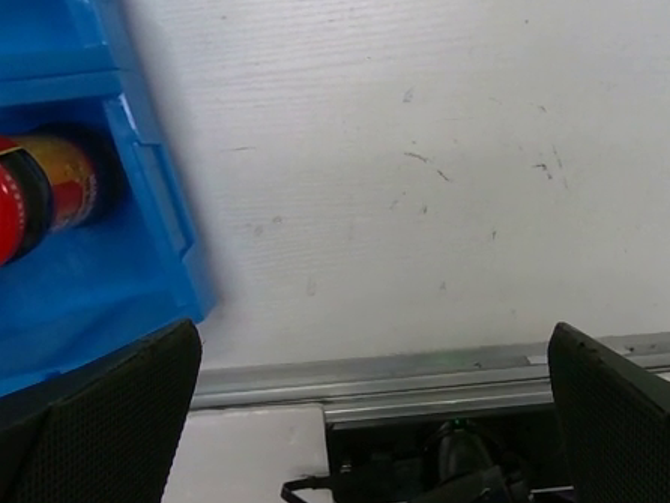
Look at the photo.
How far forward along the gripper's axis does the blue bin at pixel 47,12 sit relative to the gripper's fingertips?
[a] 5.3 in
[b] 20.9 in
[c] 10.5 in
c
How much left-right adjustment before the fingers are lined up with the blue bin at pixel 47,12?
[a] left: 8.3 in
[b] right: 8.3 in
a
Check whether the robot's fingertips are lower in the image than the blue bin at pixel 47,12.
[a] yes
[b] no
a
